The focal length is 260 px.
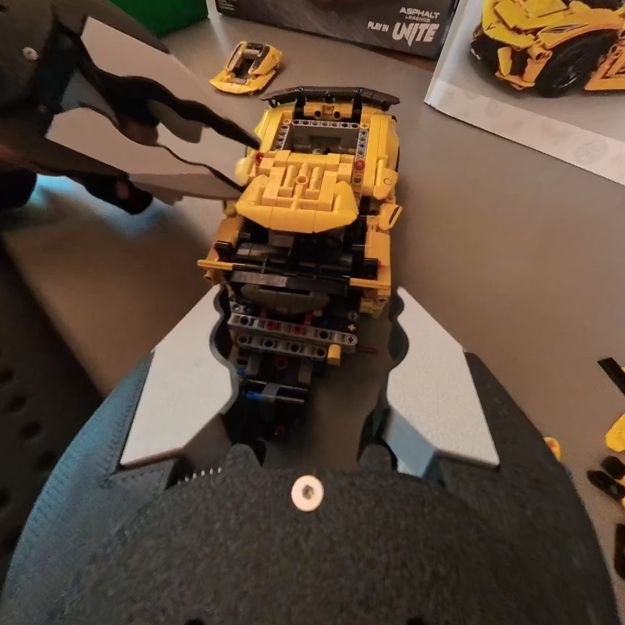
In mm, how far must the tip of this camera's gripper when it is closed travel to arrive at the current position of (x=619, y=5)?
313

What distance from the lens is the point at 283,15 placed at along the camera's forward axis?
15.74 inches

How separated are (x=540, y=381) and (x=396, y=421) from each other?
6.21 inches

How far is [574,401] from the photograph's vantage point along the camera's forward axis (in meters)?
0.16

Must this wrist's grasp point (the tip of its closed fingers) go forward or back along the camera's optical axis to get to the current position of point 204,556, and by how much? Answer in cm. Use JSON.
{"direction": "back", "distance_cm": 11.0}

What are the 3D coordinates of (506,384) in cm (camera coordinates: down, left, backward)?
(4.5, -12.3, -16.6)

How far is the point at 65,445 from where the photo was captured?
0.14 m

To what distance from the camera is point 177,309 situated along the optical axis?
0.20 metres

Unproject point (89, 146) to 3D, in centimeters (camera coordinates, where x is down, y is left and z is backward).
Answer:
(-9.0, 12.1, -14.2)

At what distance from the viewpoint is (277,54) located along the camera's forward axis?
34.8cm

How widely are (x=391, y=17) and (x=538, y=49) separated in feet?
0.70

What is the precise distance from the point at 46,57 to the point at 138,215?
0.12m

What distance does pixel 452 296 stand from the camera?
0.20 m

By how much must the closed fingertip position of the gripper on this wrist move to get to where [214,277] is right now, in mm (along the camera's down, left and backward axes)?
(-7, 61, -14)

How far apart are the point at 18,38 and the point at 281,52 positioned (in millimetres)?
367

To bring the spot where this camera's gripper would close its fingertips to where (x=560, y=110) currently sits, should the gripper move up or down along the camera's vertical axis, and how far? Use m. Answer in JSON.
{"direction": "up", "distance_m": 0.170}

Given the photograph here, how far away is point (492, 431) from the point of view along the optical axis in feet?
0.21

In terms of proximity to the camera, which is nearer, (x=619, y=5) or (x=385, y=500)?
(x=385, y=500)

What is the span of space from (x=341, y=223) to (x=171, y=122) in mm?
150

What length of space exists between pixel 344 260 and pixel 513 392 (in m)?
0.13

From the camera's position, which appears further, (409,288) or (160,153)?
(409,288)

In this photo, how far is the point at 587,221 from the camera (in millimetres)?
222

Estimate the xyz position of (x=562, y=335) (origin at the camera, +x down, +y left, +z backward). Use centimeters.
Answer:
(1.6, -17.1, -17.9)

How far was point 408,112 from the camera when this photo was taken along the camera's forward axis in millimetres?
304

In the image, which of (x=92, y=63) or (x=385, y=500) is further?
(x=92, y=63)

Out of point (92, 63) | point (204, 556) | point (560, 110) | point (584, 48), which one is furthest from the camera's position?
point (560, 110)

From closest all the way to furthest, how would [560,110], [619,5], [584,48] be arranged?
[619,5] → [584,48] → [560,110]
